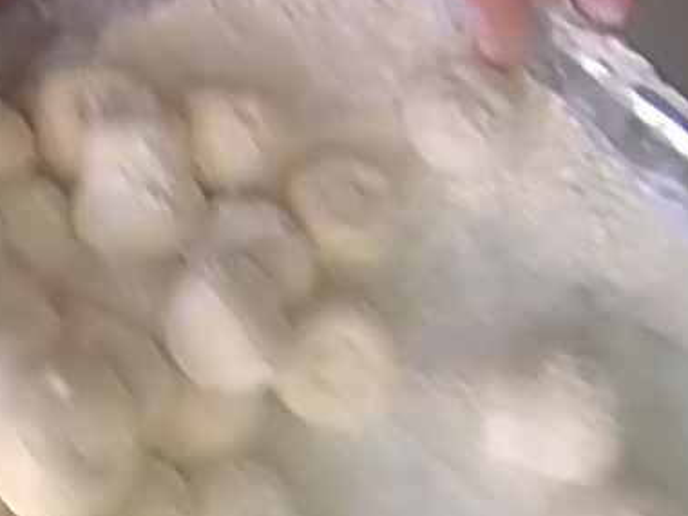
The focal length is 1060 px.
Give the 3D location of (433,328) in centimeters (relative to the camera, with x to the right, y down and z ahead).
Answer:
(3.6, 2.8, 42.9)

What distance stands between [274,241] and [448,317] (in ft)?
0.27

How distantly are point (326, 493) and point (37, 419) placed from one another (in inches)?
4.86

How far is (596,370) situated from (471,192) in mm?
101

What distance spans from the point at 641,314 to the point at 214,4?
0.740ft

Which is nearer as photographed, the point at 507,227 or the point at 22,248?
the point at 22,248

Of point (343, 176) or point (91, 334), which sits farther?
point (343, 176)

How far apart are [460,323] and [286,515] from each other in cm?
11.1

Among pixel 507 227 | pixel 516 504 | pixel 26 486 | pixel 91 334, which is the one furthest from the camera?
pixel 507 227

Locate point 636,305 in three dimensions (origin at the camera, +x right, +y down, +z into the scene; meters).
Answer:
(0.119, 0.019, 0.441)

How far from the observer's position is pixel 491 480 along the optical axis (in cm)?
40.5

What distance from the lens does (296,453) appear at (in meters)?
0.40

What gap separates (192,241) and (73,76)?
8.4 cm

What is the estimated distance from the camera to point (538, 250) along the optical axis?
448mm

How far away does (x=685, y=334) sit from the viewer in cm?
43.5

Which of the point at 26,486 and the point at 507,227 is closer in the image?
the point at 26,486

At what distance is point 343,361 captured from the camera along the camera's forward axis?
1.271ft

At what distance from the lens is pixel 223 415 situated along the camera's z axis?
0.38 meters

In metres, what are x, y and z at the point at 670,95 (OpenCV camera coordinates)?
(0.128, -0.064, 0.424)

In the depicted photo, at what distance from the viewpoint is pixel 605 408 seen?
374mm

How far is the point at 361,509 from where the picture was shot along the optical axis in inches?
15.57

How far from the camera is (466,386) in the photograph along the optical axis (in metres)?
0.40

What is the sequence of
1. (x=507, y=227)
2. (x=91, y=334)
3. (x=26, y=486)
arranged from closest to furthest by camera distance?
(x=26, y=486) < (x=91, y=334) < (x=507, y=227)
